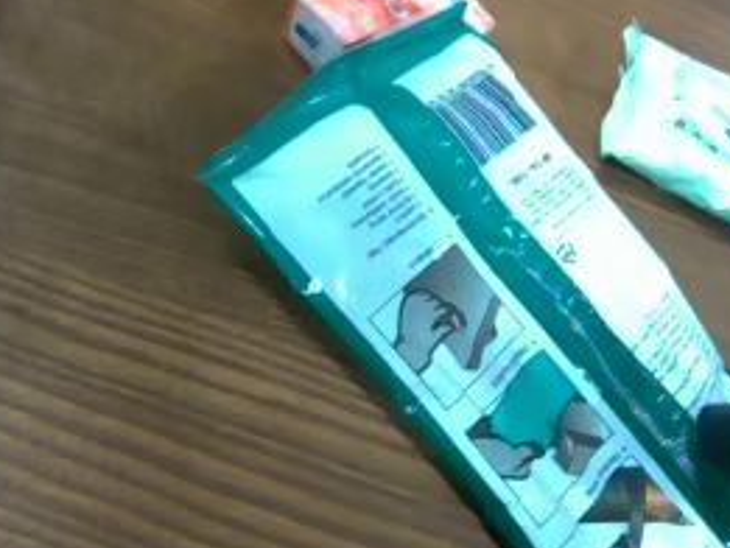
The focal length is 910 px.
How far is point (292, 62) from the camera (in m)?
0.362
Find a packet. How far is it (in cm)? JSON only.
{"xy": [426, 208], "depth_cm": 31.4}
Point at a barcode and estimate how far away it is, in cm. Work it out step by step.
Pixel: (482, 110)
Edge pixels: (458, 84), (508, 144)
Size in the image = √((508 - 458)² + (144 - 84)²) = 78 px
True size ≈ 2.9 cm
Distance from the camera = focal length · true size / size in the image = 910 · 2.9 / 78 = 33.8 cm
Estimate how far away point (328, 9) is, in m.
0.345
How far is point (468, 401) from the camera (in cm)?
29.8
